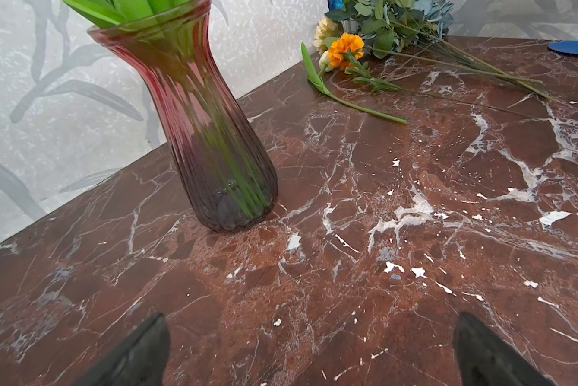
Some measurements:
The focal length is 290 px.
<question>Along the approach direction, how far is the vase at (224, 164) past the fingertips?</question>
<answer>roughly 20.2 cm</answer>
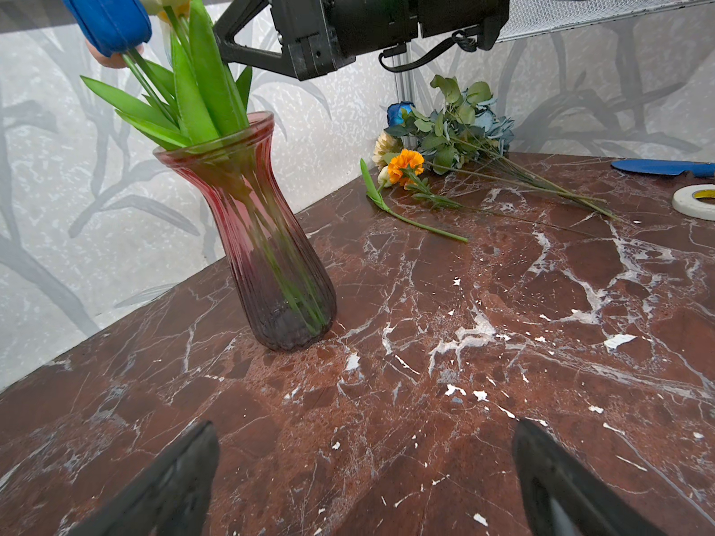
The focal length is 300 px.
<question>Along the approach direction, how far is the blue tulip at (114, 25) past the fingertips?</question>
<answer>roughly 13.5 cm</answer>
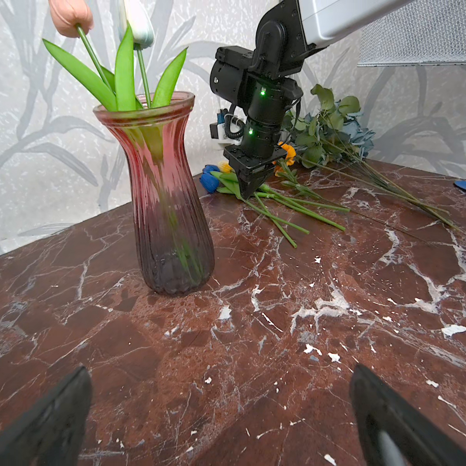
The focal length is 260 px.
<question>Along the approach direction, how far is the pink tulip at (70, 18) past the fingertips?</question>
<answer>roughly 23.0 cm</answer>
